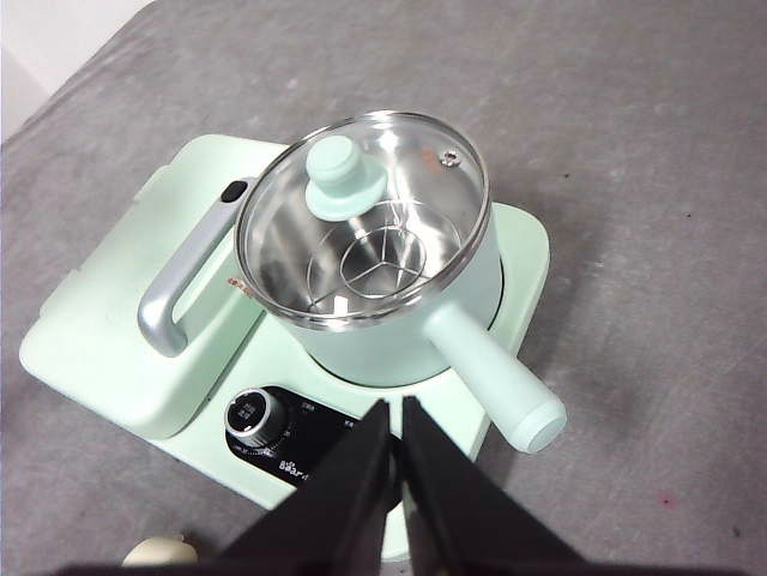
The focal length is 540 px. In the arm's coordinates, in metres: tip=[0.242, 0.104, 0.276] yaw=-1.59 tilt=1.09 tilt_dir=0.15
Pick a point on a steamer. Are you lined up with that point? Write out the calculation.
Steamer: pixel (396, 330)
Where the gripper would land if lowered straight down: below the picture
Gap right in the picture: about -0.036 m
Gap up in the picture: about 0.108 m
Picture right, in the arm's axes = (cos(yaw), sin(yaw)) = (cos(-1.59), sin(-1.59)) = (-0.019, -1.000)
Picture up, in the arm's axes = (-sin(yaw), cos(yaw)) = (1.000, -0.019)
Move = gap right * picture right + gap up * picture up = -0.036 * (-0.019, -1.000) + 0.108 * (1.000, -0.019) = (0.109, 0.034) m
Goal = tip + move = (0.242, 0.104) + (0.109, 0.034) = (0.351, 0.138) m
Length of the move = sqrt(0.109^2 + 0.034^2) = 0.114 m
Lined up (within 0.02 m)? 0.114 >= 0.02, so no
